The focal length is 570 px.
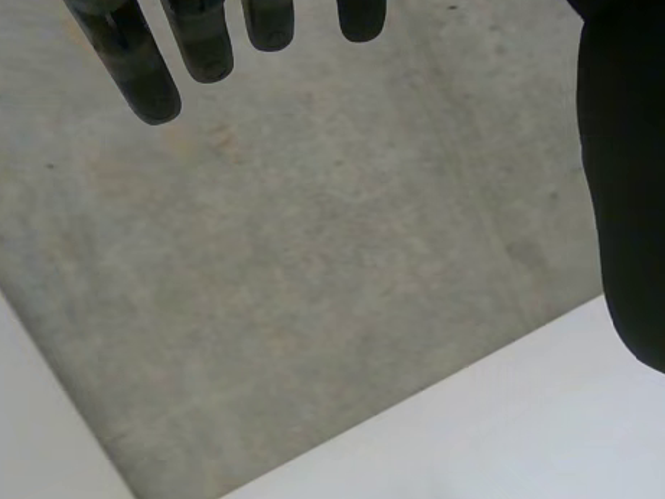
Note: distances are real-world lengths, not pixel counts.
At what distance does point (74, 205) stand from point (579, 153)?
638mm

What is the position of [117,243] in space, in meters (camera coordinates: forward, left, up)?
(0.713, 0.260, 0.008)

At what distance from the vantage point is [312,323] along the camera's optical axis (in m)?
0.735

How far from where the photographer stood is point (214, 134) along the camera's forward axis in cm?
70.1

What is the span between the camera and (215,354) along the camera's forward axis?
0.735m

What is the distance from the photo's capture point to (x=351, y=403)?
0.750m

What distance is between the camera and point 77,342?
0.727 metres

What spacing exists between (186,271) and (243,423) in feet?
0.692

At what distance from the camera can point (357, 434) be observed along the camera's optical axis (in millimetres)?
728

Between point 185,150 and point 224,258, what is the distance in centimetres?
13.9

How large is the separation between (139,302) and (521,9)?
60.1 cm

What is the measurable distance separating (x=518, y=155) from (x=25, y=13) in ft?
1.996

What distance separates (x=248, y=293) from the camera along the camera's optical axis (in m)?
0.727

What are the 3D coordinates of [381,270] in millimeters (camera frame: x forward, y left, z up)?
(729, -64, -27)

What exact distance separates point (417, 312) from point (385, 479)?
22.2 centimetres

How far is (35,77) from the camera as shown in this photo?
686 mm

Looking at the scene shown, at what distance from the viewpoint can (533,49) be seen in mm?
700

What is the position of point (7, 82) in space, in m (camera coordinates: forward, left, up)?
(0.686, 0.372, 0.192)
